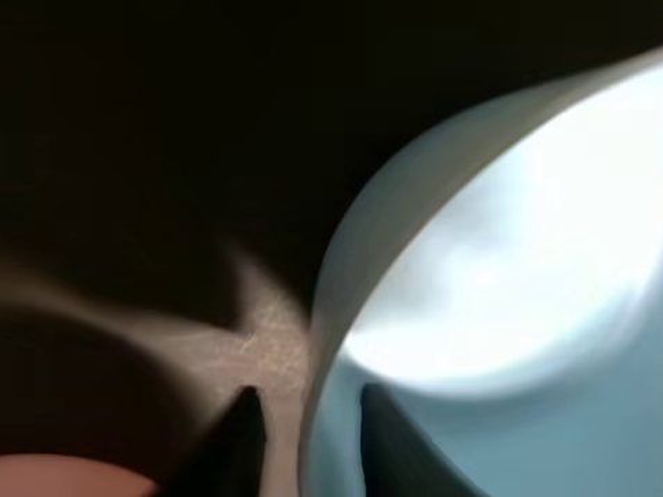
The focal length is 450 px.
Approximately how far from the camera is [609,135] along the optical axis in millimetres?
110

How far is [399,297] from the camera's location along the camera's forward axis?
113 millimetres

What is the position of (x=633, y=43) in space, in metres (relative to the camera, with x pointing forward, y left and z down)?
(0.103, -0.067, -0.046)

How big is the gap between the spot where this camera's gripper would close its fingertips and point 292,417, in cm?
3.4

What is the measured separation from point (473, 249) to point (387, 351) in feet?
0.111

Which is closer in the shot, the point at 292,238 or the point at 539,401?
the point at 292,238

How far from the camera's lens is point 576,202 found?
114 mm

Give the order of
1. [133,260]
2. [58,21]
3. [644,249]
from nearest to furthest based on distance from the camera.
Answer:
[58,21] → [133,260] → [644,249]

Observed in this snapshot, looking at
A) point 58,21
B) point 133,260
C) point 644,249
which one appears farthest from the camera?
point 644,249

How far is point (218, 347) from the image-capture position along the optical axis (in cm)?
11.1

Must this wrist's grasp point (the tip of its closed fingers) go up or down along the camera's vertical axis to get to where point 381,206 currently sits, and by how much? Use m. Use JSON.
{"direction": "up", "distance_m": 0.043}

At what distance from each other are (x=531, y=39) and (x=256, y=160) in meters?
0.064

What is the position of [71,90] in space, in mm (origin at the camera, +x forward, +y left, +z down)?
(81, 49, -30)

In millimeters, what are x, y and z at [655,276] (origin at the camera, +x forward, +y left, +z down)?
(126, -87, 8)

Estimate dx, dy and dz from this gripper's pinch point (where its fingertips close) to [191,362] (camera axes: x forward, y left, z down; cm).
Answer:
(1.5, 2.8, -0.5)

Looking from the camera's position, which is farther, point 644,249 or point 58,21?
point 644,249

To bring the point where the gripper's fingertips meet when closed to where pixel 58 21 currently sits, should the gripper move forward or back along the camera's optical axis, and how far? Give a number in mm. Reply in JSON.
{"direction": "back", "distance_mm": 19}

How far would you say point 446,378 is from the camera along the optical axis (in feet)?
0.411

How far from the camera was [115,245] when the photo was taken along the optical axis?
0.094 meters

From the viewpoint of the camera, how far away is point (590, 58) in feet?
0.336

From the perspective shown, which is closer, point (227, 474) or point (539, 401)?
point (227, 474)

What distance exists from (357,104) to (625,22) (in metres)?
0.062

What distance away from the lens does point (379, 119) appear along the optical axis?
9.7cm

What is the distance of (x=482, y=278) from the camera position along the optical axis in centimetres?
11.6

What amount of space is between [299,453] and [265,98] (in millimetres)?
100

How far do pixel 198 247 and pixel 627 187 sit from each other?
10.6 centimetres

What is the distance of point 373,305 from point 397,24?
0.206ft
